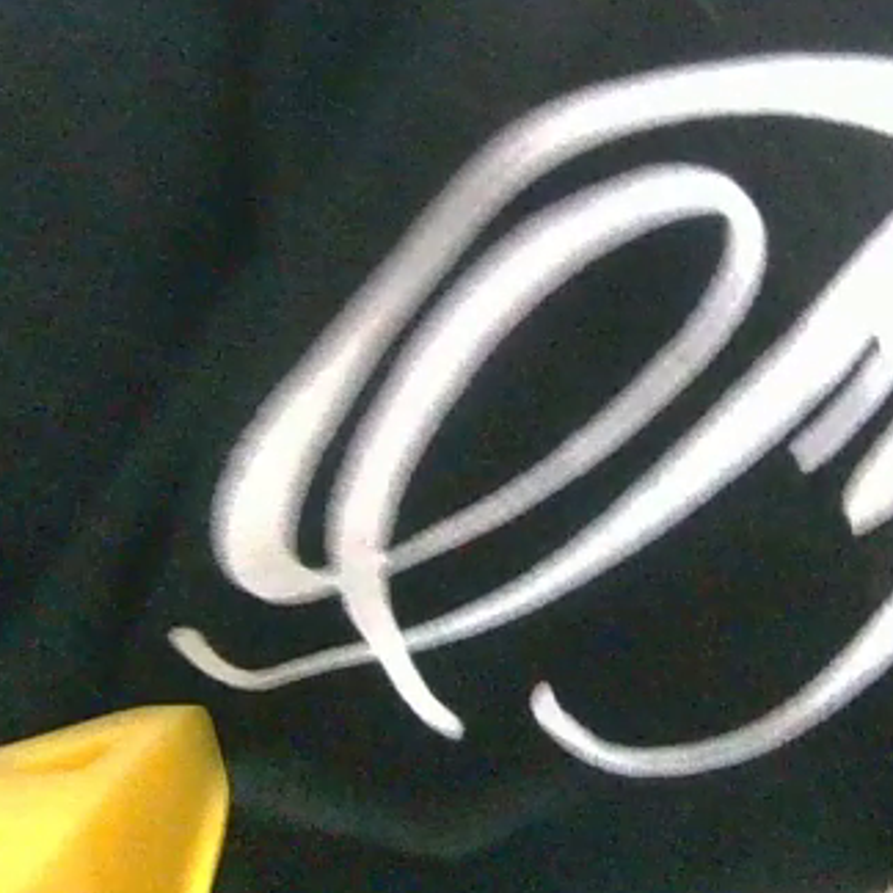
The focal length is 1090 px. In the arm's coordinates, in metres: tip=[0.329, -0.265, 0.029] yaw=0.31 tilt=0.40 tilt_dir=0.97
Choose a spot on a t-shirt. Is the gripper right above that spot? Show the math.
T-shirt: at (472, 249)
Where the gripper would land: (552, 736)
Error right in the picture ≈ -0.008 m
Error up in the picture ≈ 0.044 m
Picture right, in the arm's axes = (cos(yaw), sin(yaw)) = (cos(0.31), sin(0.31)) = (0.952, 0.305)
Picture up, in the arm's axes = (-sin(yaw), cos(yaw)) = (-0.305, 0.952)
Move = error right × picture right + error up × picture up = -0.008 × (0.952, 0.305) + 0.044 × (-0.305, 0.952) = (-0.021, 0.039) m
Goal = tip + move = (0.329, -0.265) + (-0.021, 0.039) = (0.308, -0.226) m
Length of the move = √((-0.021)² + 0.039²) = 0.044 m
Lined up (within 0.02 m)? 0.044 ≥ 0.02, so no
